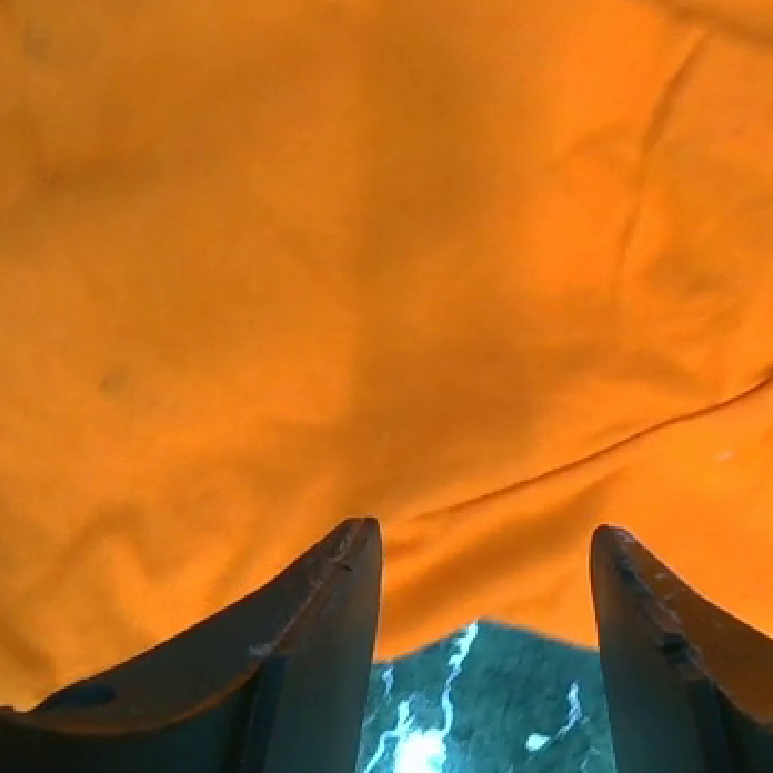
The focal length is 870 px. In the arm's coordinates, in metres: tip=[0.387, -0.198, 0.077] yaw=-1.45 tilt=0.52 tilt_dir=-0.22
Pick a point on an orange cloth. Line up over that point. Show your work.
Orange cloth: pixel (751, 229)
Where the gripper would land: (444, 431)
Offset right in the image ≈ 0.072 m
Offset up in the image ≈ 0.044 m
Image right, in the arm's axes = (cos(yaw), sin(yaw)) = (cos(-1.45), sin(-1.45)) = (0.121, -0.993)
Image up, in the arm's axes = (-sin(yaw), cos(yaw)) = (0.993, 0.121)
Move = offset right · image right + offset up · image up = 0.072 · (0.121, -0.993) + 0.044 · (0.993, 0.121) = (0.052, -0.066) m
New position = tip + move = (0.387, -0.198) + (0.052, -0.066) = (0.439, -0.264) m
Distance to move = √(0.052² + (-0.066)²) = 0.084 m
Lined up before moving (within 0.02 m)? 0.084 ≥ 0.02, so no
